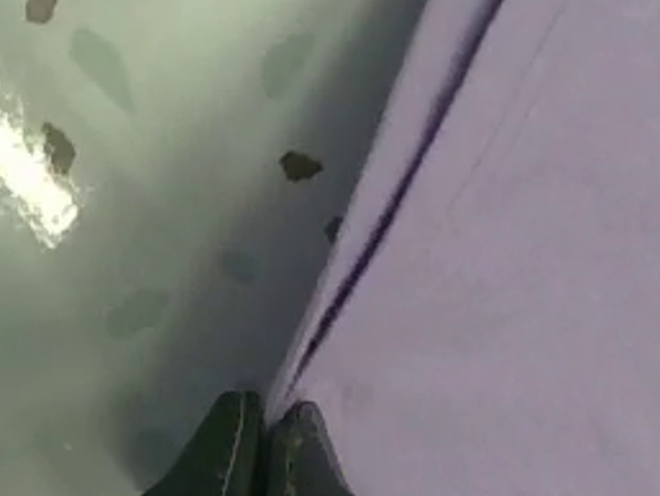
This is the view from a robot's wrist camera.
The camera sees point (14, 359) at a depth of 0.15 m.
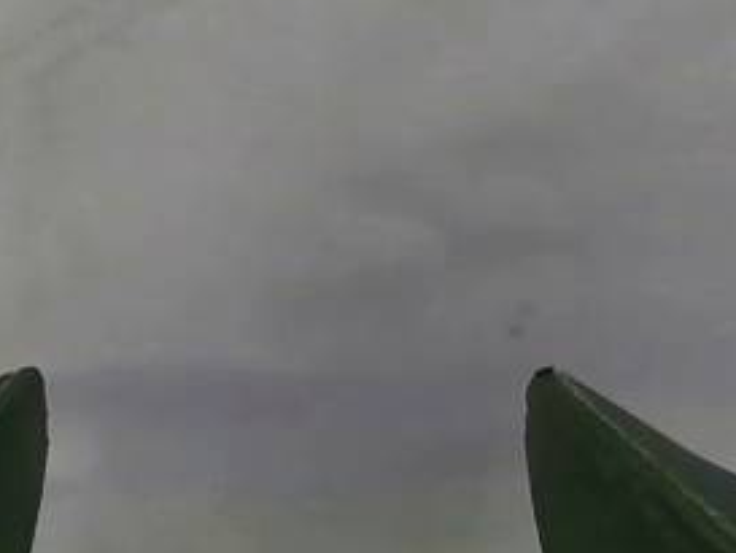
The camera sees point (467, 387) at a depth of 0.21 m.
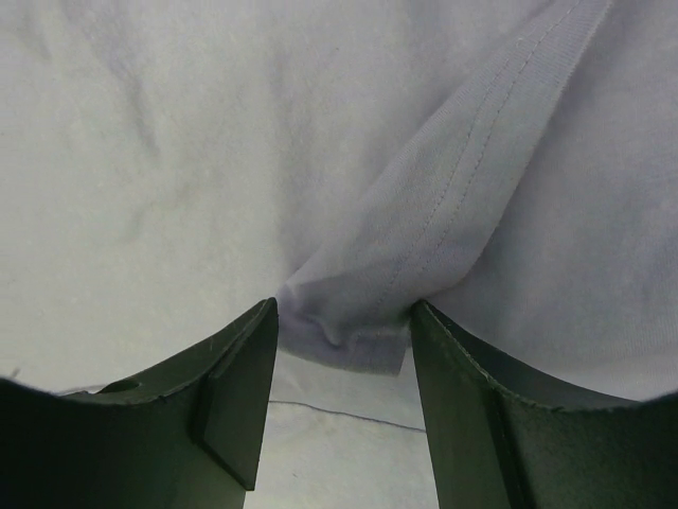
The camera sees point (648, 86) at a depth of 0.11 m.
